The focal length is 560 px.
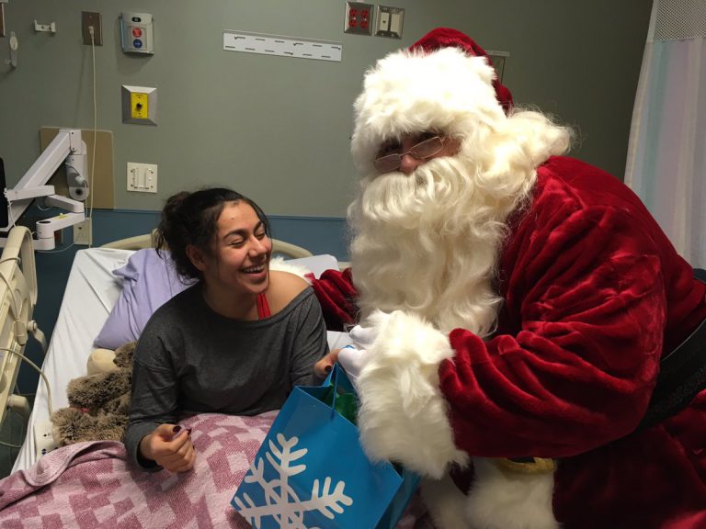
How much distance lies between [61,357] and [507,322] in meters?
1.49

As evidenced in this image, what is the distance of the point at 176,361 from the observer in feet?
4.47

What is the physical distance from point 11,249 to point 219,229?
753mm

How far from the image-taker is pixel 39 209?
94.7 inches

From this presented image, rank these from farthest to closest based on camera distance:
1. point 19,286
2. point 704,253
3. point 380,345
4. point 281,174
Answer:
point 281,174 → point 704,253 → point 19,286 → point 380,345

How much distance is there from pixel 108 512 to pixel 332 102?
1.86 meters

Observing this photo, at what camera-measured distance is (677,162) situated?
2.18 meters

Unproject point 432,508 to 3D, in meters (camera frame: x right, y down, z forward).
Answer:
(0.16, 0.50, 1.16)

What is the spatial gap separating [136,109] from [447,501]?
78.4 inches

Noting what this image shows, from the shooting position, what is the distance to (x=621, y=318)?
2.81 feet

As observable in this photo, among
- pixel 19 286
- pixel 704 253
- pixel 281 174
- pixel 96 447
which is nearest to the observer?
pixel 96 447

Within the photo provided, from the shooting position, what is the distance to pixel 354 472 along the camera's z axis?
3.34 feet

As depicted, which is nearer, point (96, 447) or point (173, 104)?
point (96, 447)

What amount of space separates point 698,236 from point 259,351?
1737 mm

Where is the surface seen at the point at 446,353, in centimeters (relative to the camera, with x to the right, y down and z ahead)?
(16, 15, 96)

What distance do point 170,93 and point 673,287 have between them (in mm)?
2057

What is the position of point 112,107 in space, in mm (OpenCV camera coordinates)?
(-1002, -654, 2344)

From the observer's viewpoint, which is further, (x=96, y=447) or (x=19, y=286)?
(x=19, y=286)

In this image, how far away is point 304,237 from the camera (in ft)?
8.91

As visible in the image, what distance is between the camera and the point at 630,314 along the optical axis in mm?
856

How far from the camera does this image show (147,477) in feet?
4.32

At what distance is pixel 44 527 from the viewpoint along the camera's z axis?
121 centimetres
